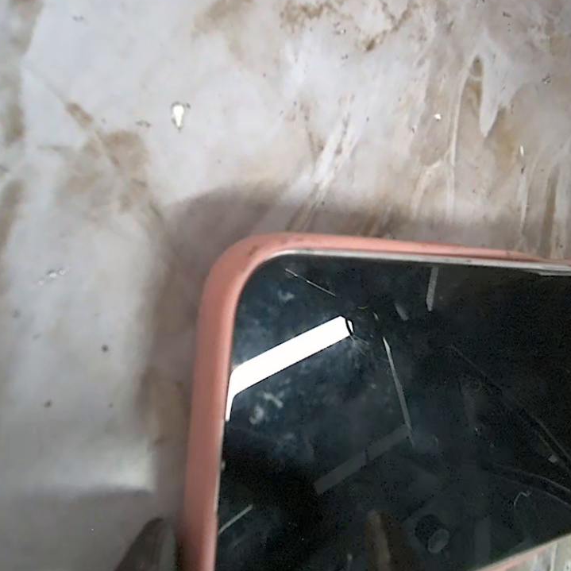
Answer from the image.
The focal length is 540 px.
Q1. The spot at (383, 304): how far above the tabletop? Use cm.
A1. Its height is 1.6 centimeters.

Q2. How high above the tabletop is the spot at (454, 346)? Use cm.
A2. Its height is 1.7 centimeters.

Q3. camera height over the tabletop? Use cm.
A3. The camera is at 9.4 centimeters.

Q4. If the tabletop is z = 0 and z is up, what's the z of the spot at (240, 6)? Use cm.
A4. Its height is 0.0 centimeters.

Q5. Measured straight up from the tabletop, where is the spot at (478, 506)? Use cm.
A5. It's 1.5 centimeters up.

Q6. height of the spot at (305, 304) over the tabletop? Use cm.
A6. It's 1.5 centimeters up.

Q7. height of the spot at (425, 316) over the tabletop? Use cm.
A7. Its height is 1.7 centimeters.

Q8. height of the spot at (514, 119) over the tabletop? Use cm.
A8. It's 0.0 centimeters up.

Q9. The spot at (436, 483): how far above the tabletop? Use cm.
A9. Its height is 1.5 centimeters.

